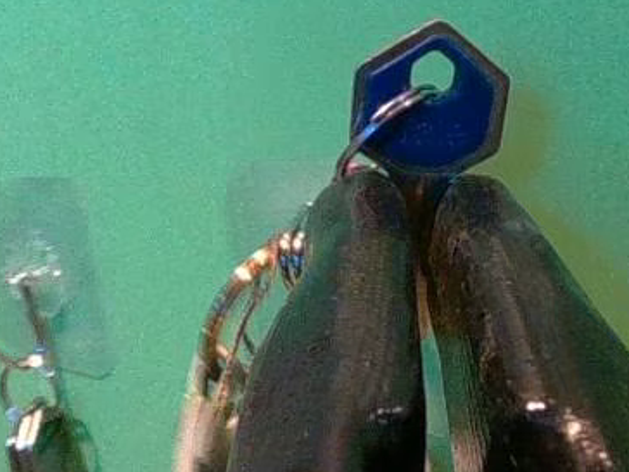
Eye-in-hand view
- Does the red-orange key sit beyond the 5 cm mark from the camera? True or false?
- Not in frame.
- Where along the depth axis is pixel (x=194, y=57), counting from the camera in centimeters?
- 14.5 cm.
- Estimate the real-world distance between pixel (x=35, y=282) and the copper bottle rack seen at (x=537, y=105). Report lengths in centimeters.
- Not found.
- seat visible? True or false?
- False.
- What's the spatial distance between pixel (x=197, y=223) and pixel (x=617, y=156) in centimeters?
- 8.9 cm.
